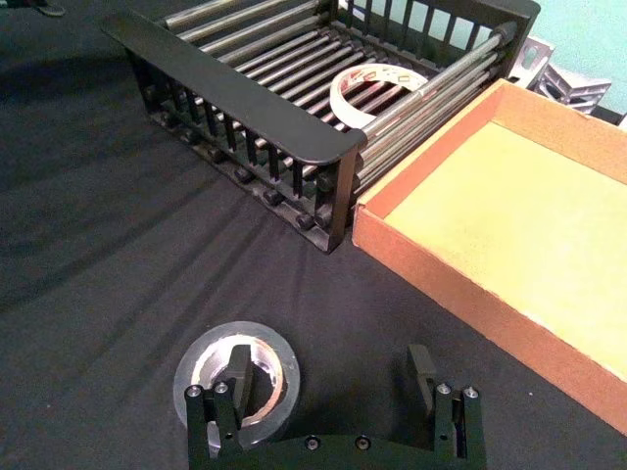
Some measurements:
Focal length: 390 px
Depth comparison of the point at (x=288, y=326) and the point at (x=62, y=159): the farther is the point at (x=62, y=159).
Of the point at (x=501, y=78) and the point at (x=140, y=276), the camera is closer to the point at (x=140, y=276).
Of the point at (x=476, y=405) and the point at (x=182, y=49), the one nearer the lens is the point at (x=476, y=405).
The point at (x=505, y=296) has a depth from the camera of 9.4 inches.
